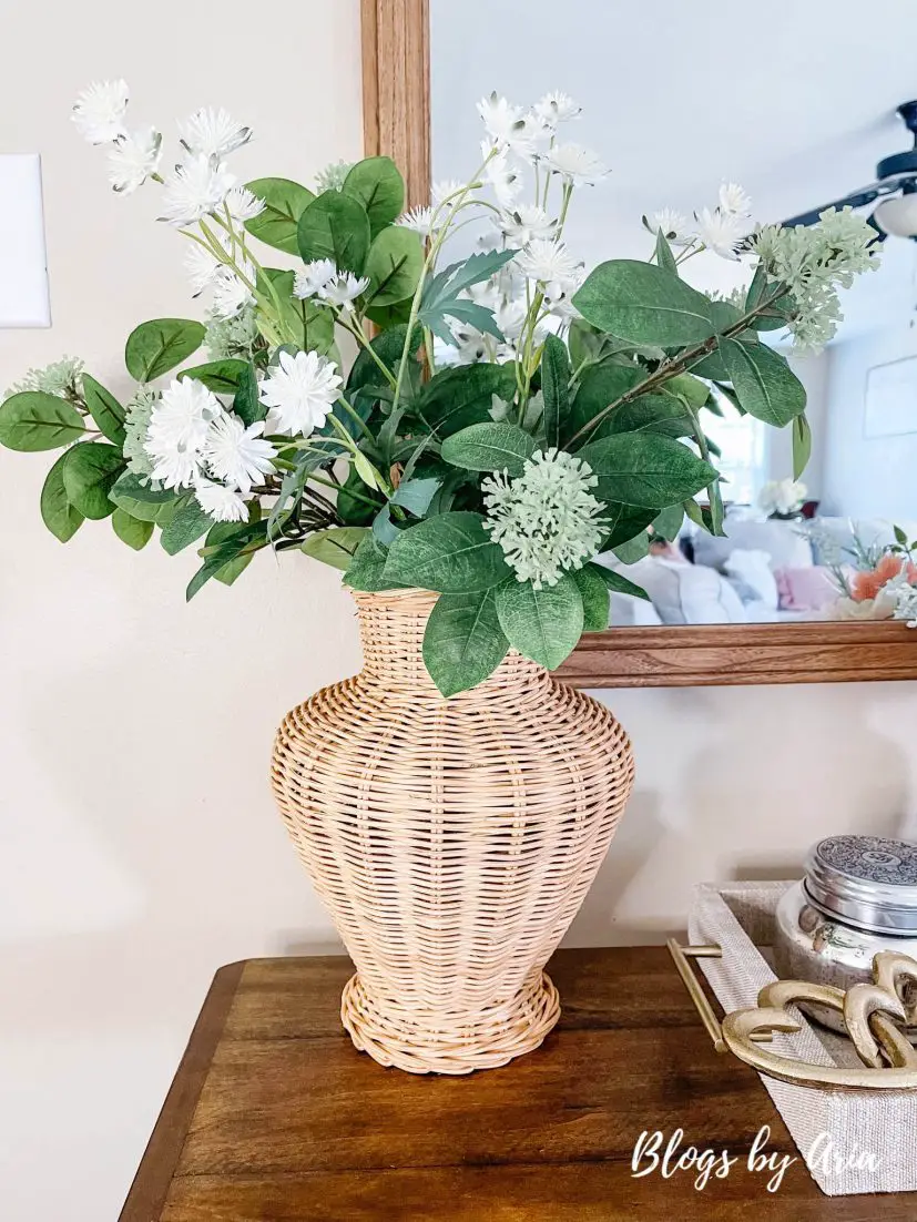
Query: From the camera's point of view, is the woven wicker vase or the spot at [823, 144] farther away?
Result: the spot at [823, 144]
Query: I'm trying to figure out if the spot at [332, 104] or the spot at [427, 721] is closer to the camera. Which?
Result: the spot at [427, 721]
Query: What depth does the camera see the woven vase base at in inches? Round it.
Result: 34 inches
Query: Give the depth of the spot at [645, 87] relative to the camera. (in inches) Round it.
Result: 38 inches
